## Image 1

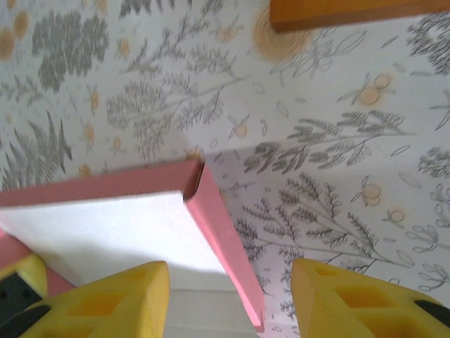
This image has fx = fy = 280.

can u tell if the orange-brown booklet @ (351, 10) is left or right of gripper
right

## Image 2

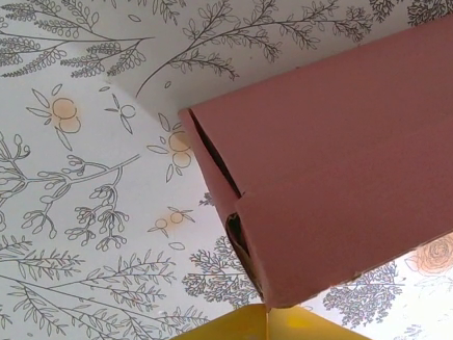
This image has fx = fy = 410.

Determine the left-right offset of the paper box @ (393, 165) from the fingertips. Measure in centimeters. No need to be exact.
right: 3

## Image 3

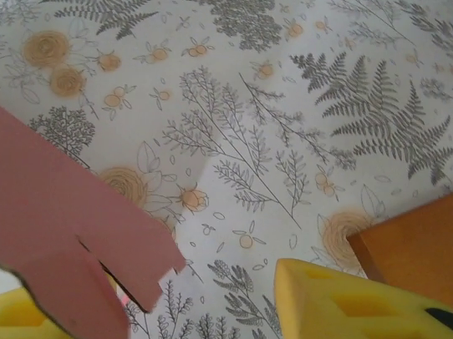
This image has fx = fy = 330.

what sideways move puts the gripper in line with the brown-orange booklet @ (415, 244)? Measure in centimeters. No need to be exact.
right: 15

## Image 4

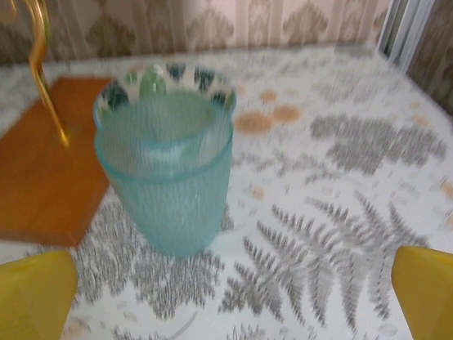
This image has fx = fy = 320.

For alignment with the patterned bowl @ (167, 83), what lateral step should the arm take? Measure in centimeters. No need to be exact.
left: 6

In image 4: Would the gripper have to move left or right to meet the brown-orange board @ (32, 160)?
left

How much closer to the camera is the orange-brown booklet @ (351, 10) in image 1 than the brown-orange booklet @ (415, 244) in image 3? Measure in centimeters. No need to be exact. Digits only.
6

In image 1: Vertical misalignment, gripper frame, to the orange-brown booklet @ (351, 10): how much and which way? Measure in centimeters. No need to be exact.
up: 9

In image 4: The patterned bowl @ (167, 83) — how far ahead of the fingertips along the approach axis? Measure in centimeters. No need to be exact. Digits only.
25

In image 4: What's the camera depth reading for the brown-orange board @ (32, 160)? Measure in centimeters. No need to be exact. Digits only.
28

